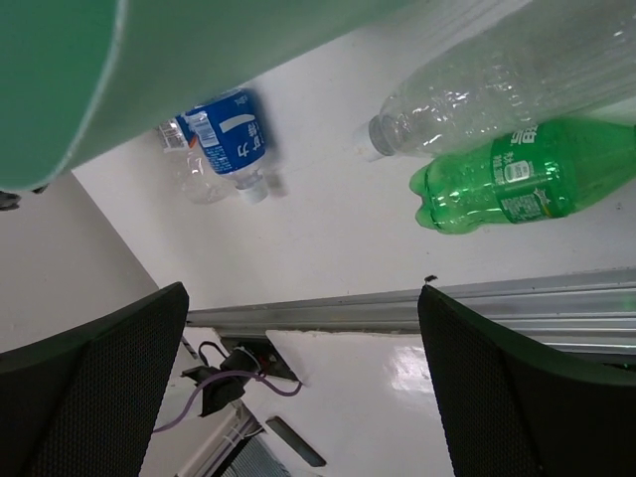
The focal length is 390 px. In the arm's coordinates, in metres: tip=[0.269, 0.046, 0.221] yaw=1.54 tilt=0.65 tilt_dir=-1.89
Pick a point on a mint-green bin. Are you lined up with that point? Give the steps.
Mint-green bin: pixel (150, 60)
Going straight down, the gripper lands at: (456, 138)
Gap right in the picture ≈ -0.006 m
Gap up in the picture ≈ 0.089 m
Picture right, in the arm's axes = (cos(yaw), sin(yaw)) = (cos(1.54), sin(1.54)) = (0.031, 1.000)
Picture up, in the arm's axes = (-sin(yaw), cos(yaw)) = (-1.000, 0.031)
Move = gap right · picture right + gap up · picture up = -0.006 · (0.031, 1.000) + 0.089 · (-1.000, 0.031) = (-0.089, -0.003) m
New position = tip + move = (0.269, 0.046) + (-0.089, -0.003) = (0.180, 0.043) m
Length of the move = √((-0.089)² + (-0.003)²) = 0.089 m
Lined up (within 0.02 m)? 0.089 ≥ 0.02, so no
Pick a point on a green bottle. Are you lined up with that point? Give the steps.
Green bottle: pixel (517, 179)
Going straight down, the gripper lands at: (456, 138)
Gap right in the picture ≈ 0.043 m
Gap up in the picture ≈ -0.010 m
Picture right, in the arm's axes = (cos(yaw), sin(yaw)) = (cos(1.54), sin(1.54)) = (0.031, 1.000)
Picture up, in the arm's axes = (-sin(yaw), cos(yaw)) = (-1.000, 0.031)
Move = gap right · picture right + gap up · picture up = 0.043 · (0.031, 1.000) + (-0.010) · (-1.000, 0.031) = (0.011, 0.043) m
New position = tip + move = (0.269, 0.046) + (0.011, 0.043) = (0.280, 0.089) m
Length of the move = √(0.011² + 0.043²) = 0.044 m
Lined up (within 0.02 m)? 0.044 ≥ 0.02, so no
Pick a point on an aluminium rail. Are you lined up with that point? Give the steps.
Aluminium rail: pixel (397, 303)
Going straight down, the gripper lands at: (456, 138)
Gap right in the picture ≈ -0.034 m
Gap up in the picture ≈ -0.235 m
Picture right, in the arm's axes = (cos(yaw), sin(yaw)) = (cos(1.54), sin(1.54)) = (0.031, 1.000)
Picture up, in the arm's axes = (-sin(yaw), cos(yaw)) = (-1.000, 0.031)
Move = gap right · picture right + gap up · picture up = -0.034 · (0.031, 1.000) + (-0.235) · (-1.000, 0.031) = (0.234, -0.041) m
New position = tip + move = (0.269, 0.046) + (0.234, -0.041) = (0.503, 0.005) m
Length of the move = √(0.234² + (-0.041)²) = 0.238 m
Lined up (within 0.02 m)? 0.238 ≥ 0.02, so no
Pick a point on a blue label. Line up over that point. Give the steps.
Blue label: pixel (230, 134)
Going straight down, the gripper lands at: (456, 138)
Gap right in the picture ≈ -0.215 m
Gap up in the picture ≈ -0.059 m
Picture right, in the arm's axes = (cos(yaw), sin(yaw)) = (cos(1.54), sin(1.54)) = (0.031, 1.000)
Picture up, in the arm's axes = (-sin(yaw), cos(yaw)) = (-1.000, 0.031)
Move = gap right · picture right + gap up · picture up = -0.215 · (0.031, 1.000) + (-0.059) · (-1.000, 0.031) = (0.052, -0.217) m
New position = tip + move = (0.269, 0.046) + (0.052, -0.217) = (0.321, -0.171) m
Length of the move = √(0.052² + (-0.217)²) = 0.223 m
Lined up to begin with (within 0.02 m)? 0.223 ≥ 0.02, so no
